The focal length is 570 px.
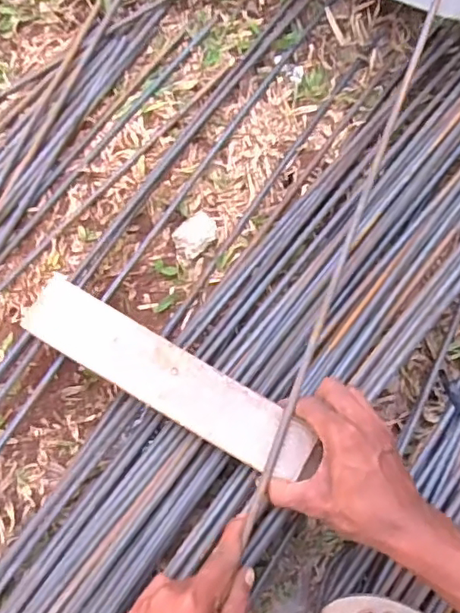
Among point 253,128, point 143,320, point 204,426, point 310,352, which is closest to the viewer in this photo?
point 204,426

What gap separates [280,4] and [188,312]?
412 millimetres

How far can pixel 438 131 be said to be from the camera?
2.073ft

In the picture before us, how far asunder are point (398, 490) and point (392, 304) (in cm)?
20.3

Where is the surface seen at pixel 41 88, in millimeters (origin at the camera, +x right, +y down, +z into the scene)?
(-216, -250, 664)

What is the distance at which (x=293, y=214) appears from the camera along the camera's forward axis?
0.647 meters

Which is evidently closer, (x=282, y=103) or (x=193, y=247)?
(x=193, y=247)

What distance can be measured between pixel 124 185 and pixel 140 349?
0.759 ft

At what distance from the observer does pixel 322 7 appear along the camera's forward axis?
73.0cm

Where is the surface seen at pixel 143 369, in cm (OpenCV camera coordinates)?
(-7.5, 5.5, 49.5)

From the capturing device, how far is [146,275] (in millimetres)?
629

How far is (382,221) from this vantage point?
605 millimetres

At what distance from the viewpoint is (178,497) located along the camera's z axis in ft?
1.707

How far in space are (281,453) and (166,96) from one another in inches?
17.24

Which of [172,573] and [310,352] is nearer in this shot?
[172,573]

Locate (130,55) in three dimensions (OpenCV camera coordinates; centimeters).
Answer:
(-11.7, -29.6, 68.2)

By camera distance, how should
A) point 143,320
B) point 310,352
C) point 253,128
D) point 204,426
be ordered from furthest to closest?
point 253,128 > point 143,320 > point 310,352 > point 204,426

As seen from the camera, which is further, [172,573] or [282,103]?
[282,103]

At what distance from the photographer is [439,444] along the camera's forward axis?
0.588m

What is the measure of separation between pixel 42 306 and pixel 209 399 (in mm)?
171

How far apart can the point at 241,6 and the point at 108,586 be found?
666mm

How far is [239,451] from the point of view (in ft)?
1.582

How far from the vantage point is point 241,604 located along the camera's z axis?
0.440 meters
